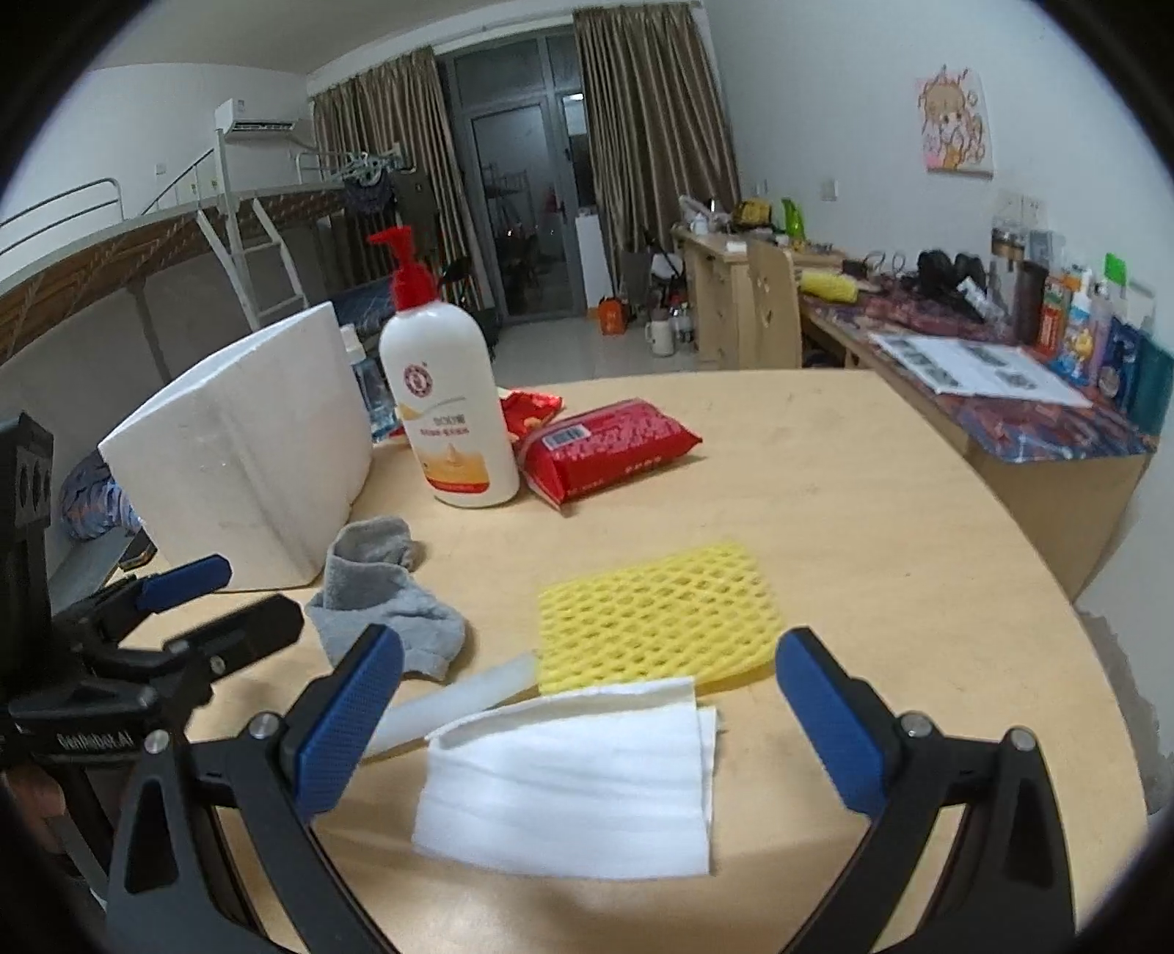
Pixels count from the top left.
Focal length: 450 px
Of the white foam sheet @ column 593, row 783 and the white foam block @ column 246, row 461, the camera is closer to the white foam sheet.
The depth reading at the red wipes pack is 29.2 centimetres.
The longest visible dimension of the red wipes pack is 11.1 centimetres.
